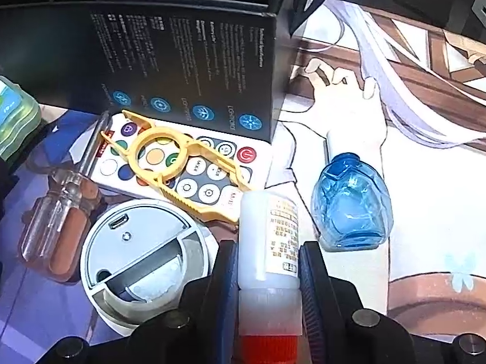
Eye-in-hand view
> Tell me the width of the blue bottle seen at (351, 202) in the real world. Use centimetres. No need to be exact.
3 cm
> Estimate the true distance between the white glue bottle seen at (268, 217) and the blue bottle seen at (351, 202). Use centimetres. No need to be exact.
4 cm
